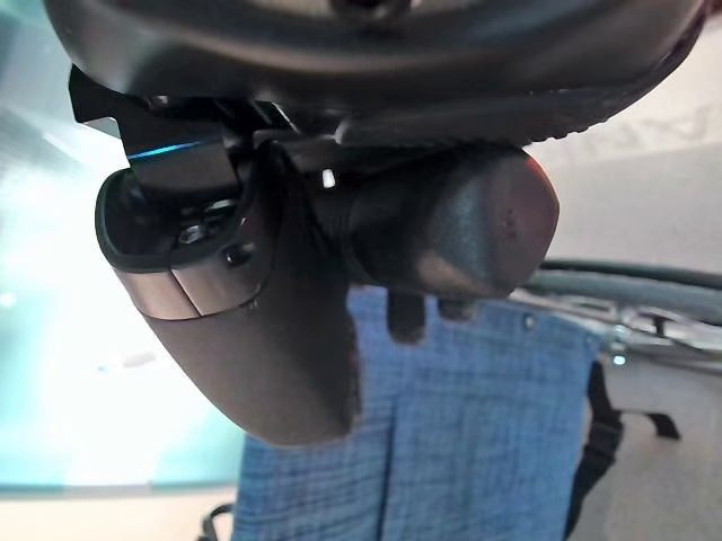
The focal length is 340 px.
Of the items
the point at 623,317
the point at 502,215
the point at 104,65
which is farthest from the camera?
the point at 623,317

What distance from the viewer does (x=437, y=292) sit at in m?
0.075

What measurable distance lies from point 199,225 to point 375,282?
41 mm

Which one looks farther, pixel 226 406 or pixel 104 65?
pixel 226 406

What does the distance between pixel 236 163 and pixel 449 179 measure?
4.0 centimetres

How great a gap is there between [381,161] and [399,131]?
22 millimetres

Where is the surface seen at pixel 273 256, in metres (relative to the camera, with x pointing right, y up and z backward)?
(-0.016, 0.004, -0.061)

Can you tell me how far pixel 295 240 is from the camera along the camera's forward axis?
0.067 metres

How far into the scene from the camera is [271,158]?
6.5cm

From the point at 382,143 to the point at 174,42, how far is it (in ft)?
0.110

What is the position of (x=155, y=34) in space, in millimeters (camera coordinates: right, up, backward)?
(-24, 29, -40)

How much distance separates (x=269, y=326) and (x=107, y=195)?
38 mm

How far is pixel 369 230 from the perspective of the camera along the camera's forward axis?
0.079 metres

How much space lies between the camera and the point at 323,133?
6.3 centimetres

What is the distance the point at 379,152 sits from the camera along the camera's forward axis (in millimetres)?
75

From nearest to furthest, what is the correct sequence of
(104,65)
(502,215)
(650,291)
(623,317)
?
(104,65), (502,215), (650,291), (623,317)

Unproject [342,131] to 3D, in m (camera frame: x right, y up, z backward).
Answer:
(-0.003, 0.025, -0.057)

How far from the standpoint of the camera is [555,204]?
0.241 feet

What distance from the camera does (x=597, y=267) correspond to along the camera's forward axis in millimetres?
359

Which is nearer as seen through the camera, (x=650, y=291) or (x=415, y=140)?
(x=415, y=140)

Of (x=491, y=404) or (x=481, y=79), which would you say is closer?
(x=481, y=79)

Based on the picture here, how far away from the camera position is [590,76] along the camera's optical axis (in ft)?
0.157

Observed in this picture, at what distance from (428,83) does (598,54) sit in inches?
0.88
